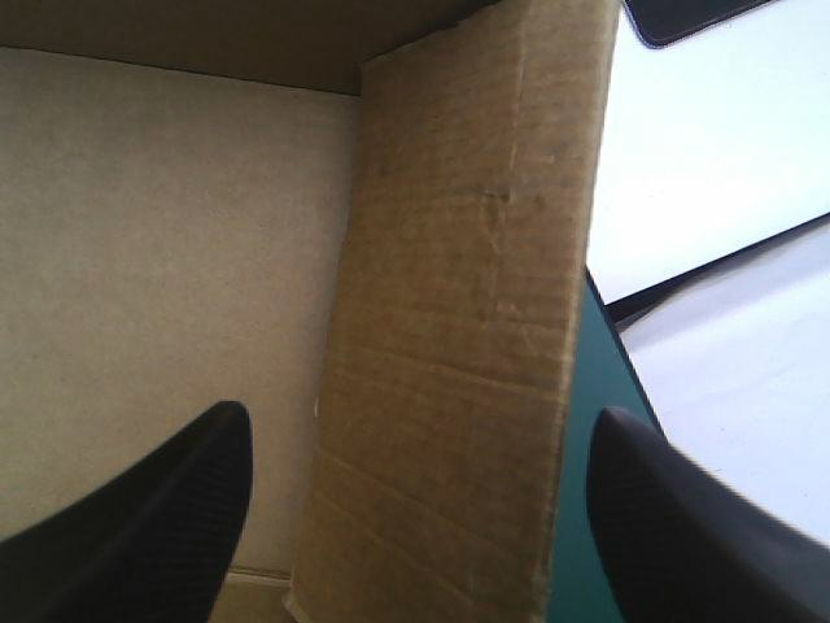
move to the box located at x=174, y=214 in tool frame:
Left 9.0 centimetres; up 1.2 centimetres; forward 12.7 centimetres.
